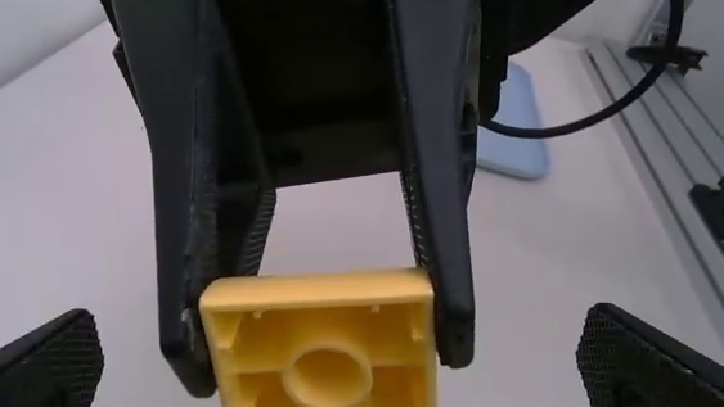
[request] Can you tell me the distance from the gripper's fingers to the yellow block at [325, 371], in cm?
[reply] about 2.2 centimetres
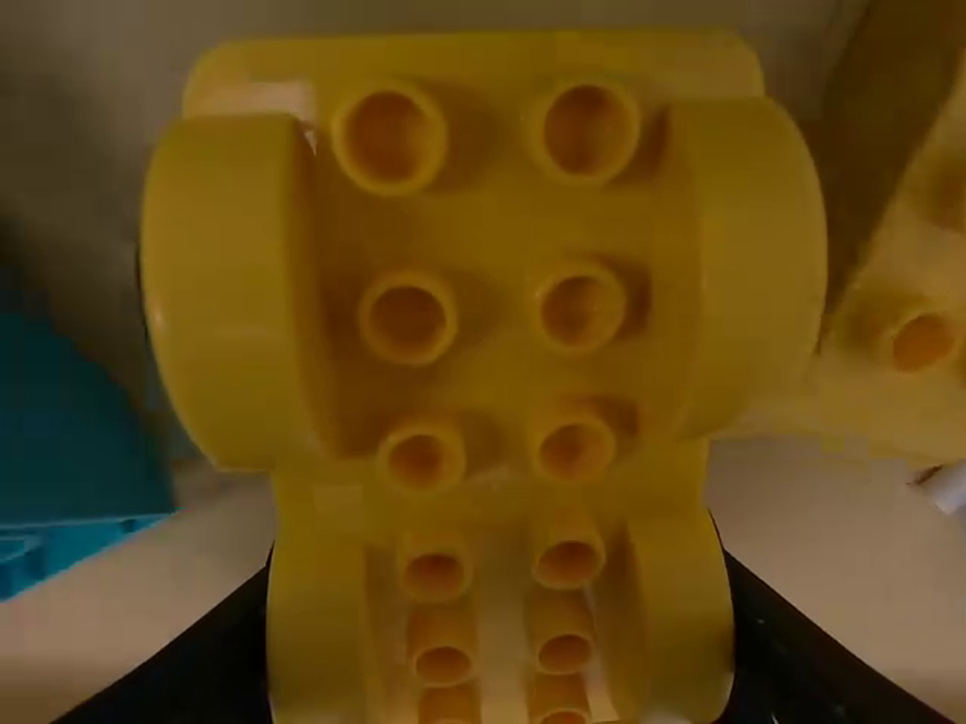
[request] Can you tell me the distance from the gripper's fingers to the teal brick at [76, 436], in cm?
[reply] about 6.3 centimetres
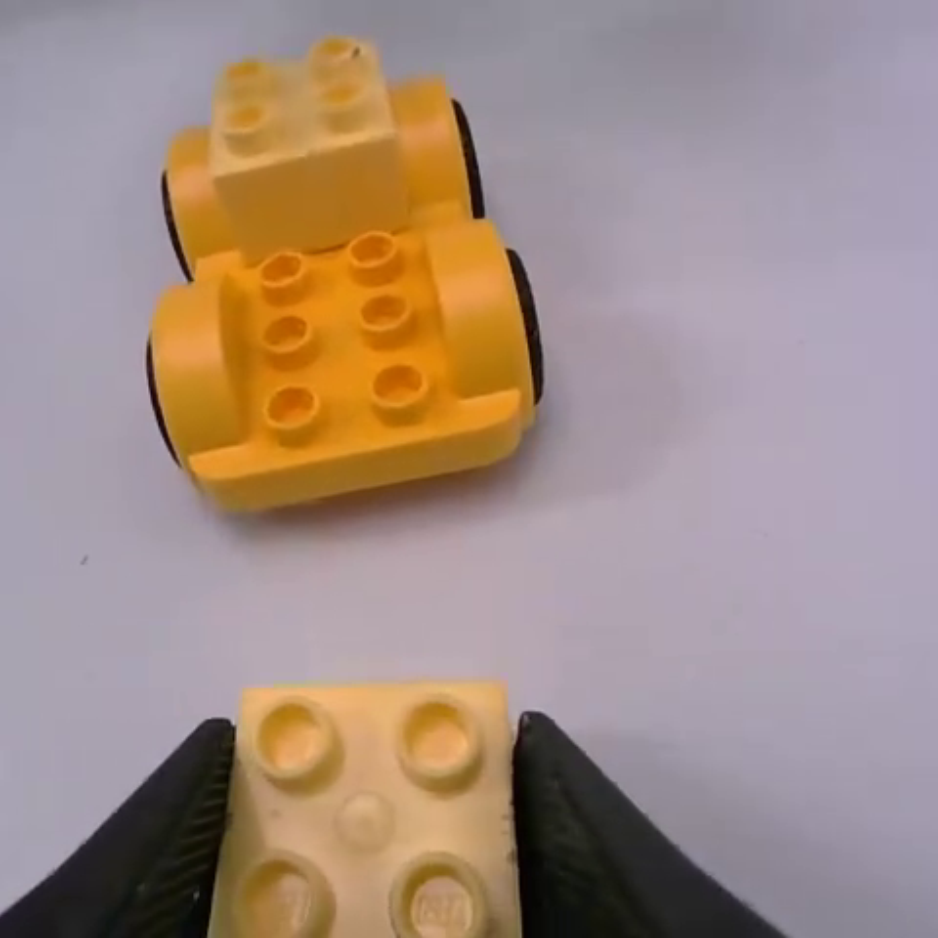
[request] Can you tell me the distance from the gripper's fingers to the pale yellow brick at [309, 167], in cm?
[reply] about 9.2 centimetres
